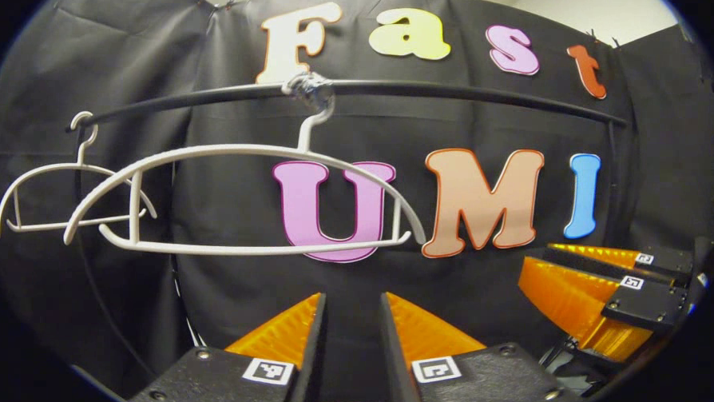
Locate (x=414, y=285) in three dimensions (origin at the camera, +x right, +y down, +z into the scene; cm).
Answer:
(15.0, 25.6, 63.2)

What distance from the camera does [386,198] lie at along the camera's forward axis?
0.646 m

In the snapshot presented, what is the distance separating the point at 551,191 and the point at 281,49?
3.066 ft

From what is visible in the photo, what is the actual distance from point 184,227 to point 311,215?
0.418 m

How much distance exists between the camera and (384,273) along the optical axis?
63.6 cm

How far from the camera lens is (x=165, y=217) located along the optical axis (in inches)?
24.63

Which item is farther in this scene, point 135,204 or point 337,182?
point 337,182

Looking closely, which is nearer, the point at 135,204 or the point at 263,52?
the point at 135,204

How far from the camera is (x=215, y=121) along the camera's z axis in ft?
2.170

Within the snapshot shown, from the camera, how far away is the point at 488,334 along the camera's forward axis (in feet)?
1.970

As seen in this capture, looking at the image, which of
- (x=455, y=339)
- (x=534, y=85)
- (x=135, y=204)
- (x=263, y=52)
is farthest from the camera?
(x=263, y=52)

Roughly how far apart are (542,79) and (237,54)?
3.258 feet

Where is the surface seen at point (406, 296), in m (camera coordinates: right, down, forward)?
(0.131, 0.294, 0.635)

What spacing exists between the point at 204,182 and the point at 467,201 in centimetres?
72.4

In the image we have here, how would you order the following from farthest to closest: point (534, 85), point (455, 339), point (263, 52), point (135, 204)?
point (263, 52) > point (534, 85) > point (135, 204) > point (455, 339)

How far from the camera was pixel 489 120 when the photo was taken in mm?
574

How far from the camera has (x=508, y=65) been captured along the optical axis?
0.558 metres

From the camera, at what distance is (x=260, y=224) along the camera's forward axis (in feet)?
2.164

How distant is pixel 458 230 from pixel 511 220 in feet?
0.492

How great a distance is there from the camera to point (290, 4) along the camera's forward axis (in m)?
0.615

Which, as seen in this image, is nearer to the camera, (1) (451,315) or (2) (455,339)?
(2) (455,339)

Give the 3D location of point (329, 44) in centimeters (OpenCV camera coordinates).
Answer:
(-7.9, -51.1, 60.5)

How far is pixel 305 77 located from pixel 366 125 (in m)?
0.415
